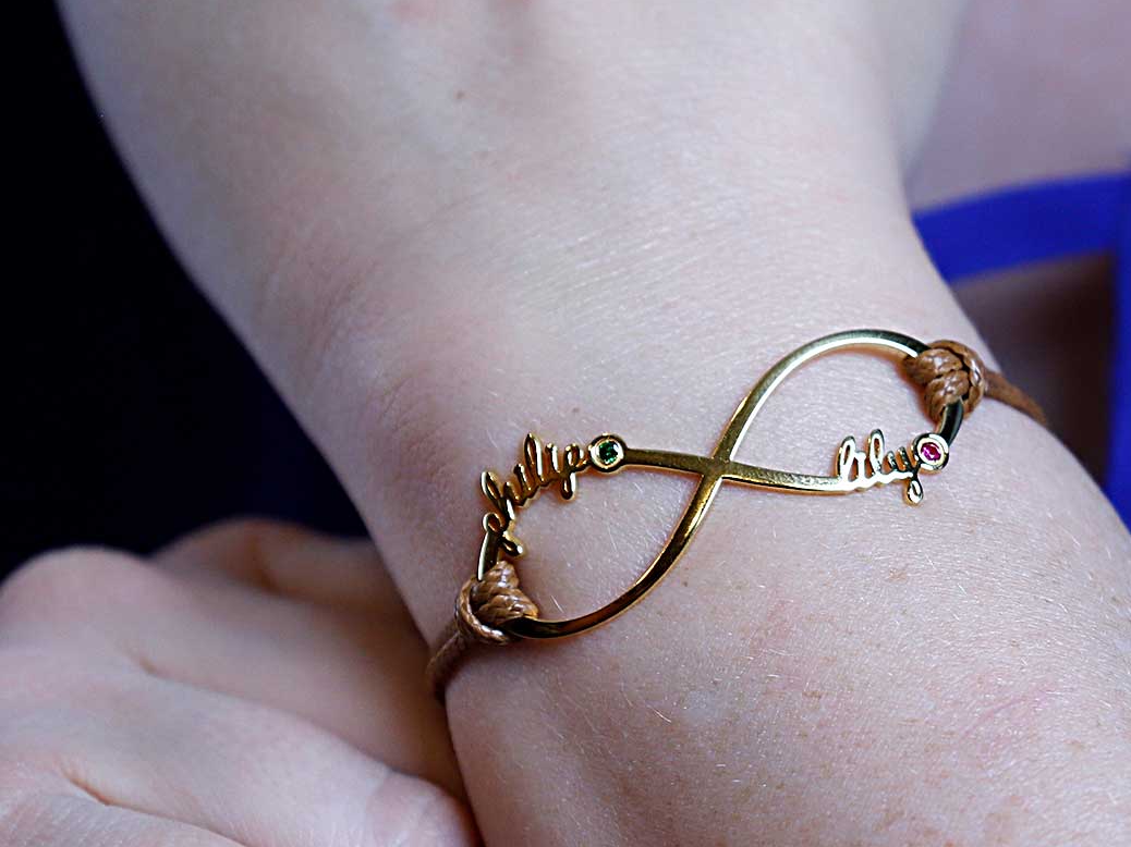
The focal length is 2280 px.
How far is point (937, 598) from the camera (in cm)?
17.8
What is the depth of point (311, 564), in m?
0.242
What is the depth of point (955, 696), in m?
0.173
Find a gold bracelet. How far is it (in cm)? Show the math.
Pixel: (610, 453)
Edges: (433, 647), (987, 369)
Apparent span = sqrt((987 - 433)^2 + (647 - 369)^2) = 620 px
Actual span: about 5.1 cm
Depth = focal length * actual span / apparent span = 2280 * 5.1 / 620 = 18.8 cm
